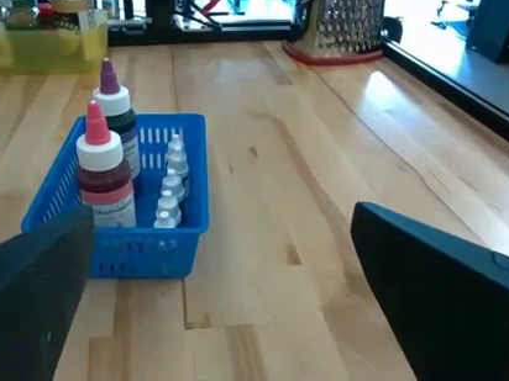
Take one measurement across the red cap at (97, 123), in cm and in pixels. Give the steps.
Real size ~ 2.5 cm
Endpoints: (97, 102), (97, 144)
Size in pixels = 144 - 102 = 42 px
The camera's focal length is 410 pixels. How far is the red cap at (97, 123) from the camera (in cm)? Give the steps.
Depth = focal length * real size / size in pixels = 410 * 2.5 / 42 = 24.4 cm
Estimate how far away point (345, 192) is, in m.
0.359
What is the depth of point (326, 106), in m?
0.505
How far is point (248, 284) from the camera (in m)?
0.275
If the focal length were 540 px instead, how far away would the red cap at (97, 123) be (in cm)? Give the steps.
Depth = focal length * real size / size in pixels = 540 * 2.5 / 42 = 32.1 cm
